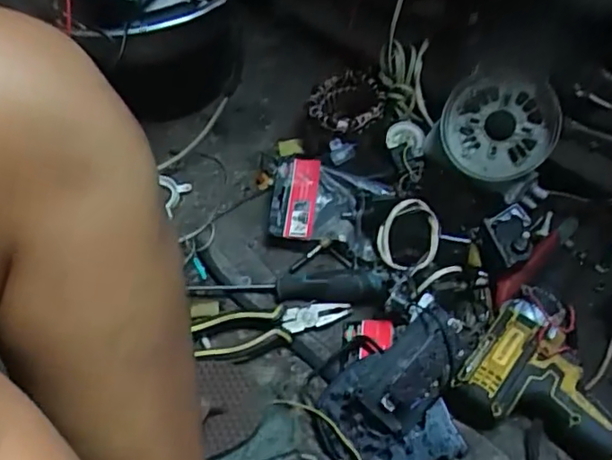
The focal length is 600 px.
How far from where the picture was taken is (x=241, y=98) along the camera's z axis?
82.3 centimetres

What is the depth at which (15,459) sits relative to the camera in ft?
0.770

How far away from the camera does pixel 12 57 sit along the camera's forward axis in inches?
9.68

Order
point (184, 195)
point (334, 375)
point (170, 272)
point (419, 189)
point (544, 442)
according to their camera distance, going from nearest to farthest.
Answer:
point (170, 272), point (544, 442), point (334, 375), point (419, 189), point (184, 195)

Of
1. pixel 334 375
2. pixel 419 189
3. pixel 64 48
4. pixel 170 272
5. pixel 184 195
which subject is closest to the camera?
pixel 64 48

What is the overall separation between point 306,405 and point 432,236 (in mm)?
215

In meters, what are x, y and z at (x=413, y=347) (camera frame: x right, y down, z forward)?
(0.099, 0.108, 0.556)

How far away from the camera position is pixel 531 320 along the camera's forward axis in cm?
57.4

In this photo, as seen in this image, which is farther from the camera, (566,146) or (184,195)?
(184,195)

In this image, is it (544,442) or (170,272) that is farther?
(544,442)

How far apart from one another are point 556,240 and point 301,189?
0.948 ft

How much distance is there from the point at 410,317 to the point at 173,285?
326 millimetres

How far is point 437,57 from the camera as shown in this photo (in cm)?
73.3

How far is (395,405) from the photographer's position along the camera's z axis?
1.770ft

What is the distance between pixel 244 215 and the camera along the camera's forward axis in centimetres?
73.2

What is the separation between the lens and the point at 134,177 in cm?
28.4

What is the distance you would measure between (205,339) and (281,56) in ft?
1.490

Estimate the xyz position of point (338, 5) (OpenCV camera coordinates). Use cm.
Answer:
(4.7, -32.2, 86.6)

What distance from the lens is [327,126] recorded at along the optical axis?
28.97 inches

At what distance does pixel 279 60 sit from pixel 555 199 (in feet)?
1.455

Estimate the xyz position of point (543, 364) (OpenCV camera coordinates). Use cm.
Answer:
(21.9, 12.4, 55.5)

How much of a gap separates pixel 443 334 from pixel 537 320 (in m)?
0.099

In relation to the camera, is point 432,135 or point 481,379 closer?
point 481,379
